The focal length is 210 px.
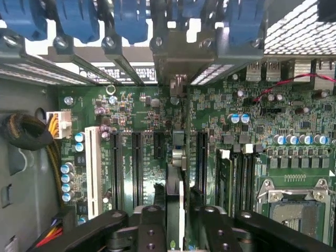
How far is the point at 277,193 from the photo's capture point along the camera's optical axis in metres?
0.203

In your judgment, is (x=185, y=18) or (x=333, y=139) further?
(x=333, y=139)

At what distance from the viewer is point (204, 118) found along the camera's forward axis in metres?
0.199

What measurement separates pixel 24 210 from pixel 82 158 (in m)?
0.059

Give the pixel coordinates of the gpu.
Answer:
[178, 152]

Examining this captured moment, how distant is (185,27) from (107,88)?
0.413 feet

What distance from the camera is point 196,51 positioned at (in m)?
0.089

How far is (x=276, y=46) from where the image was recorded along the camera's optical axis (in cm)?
13.9

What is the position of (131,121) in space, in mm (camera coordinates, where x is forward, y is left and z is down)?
(197, 34, -7)

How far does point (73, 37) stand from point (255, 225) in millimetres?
109

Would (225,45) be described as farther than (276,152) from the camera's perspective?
No

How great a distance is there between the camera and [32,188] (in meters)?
0.168

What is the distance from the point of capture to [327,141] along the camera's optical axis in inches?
7.99

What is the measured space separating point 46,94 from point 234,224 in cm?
18.4

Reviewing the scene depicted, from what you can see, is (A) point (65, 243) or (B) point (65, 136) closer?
(A) point (65, 243)

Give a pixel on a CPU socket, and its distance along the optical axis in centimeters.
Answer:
(294, 210), 20.6 centimeters

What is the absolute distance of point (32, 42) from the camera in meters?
0.085

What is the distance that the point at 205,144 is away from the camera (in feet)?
0.635

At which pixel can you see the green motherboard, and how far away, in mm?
[142, 105], 197 mm

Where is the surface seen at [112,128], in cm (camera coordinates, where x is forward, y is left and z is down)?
(19.7, 5.3, 0.0)
